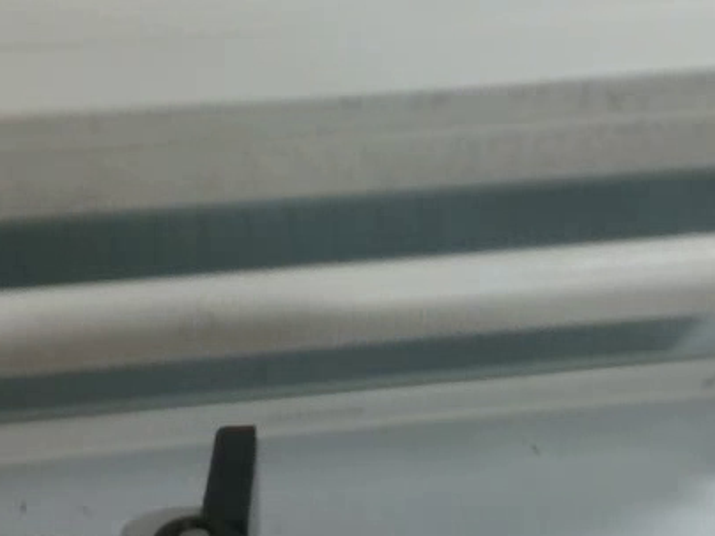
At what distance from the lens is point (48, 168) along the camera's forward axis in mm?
287

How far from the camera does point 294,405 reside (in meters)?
0.50

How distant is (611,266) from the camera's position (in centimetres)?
28.4

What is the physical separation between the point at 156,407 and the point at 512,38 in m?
0.26

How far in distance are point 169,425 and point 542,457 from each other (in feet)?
0.64

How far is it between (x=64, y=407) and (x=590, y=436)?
26.9 cm

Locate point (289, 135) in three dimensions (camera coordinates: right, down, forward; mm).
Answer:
(-19, -36, 291)

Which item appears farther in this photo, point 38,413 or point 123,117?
point 38,413

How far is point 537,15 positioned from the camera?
301 mm

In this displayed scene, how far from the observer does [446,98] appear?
0.950 feet

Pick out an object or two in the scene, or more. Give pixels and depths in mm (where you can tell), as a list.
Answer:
- pale handle bar (310,306): 274 mm
- glass door (273,220)

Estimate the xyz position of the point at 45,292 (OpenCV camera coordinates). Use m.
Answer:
(-0.079, 0.006, 0.269)

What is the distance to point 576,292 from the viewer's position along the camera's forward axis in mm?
283

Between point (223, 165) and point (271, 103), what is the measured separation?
0.03m

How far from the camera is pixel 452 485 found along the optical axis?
1.795 feet

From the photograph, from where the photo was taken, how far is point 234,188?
0.31 metres

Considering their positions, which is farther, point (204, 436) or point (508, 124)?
point (204, 436)

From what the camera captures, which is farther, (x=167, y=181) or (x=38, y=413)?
(x=38, y=413)
